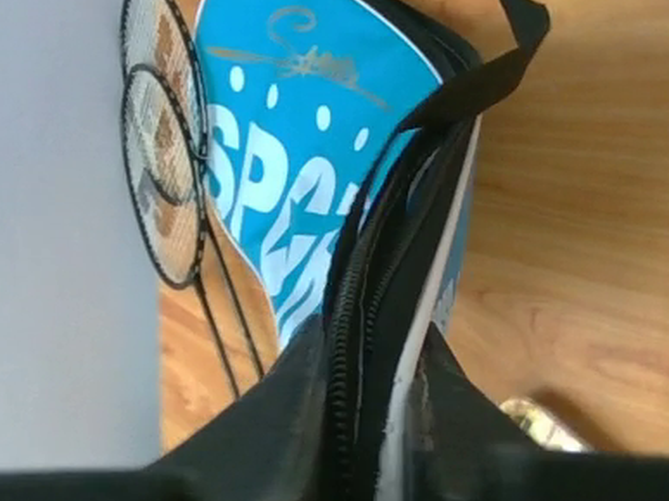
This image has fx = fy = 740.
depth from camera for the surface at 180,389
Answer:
Depth: 0.819 m.
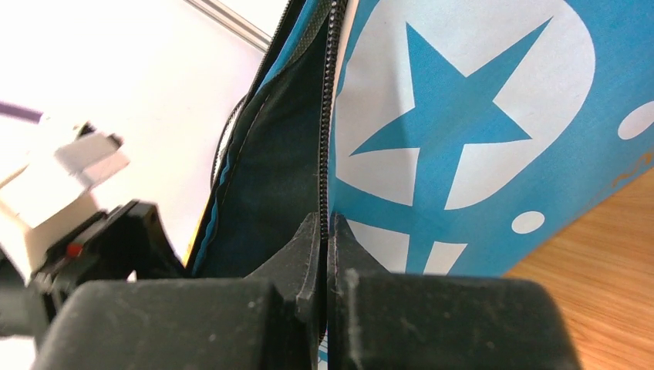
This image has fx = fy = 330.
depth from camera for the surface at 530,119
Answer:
Depth: 0.155 m.
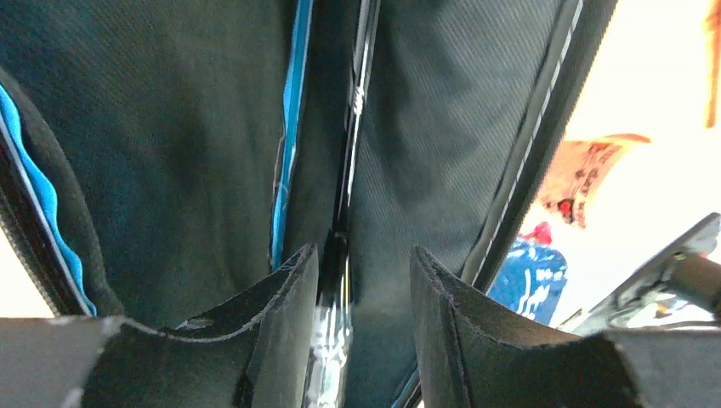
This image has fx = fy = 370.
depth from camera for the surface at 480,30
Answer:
Depth: 0.148 m.
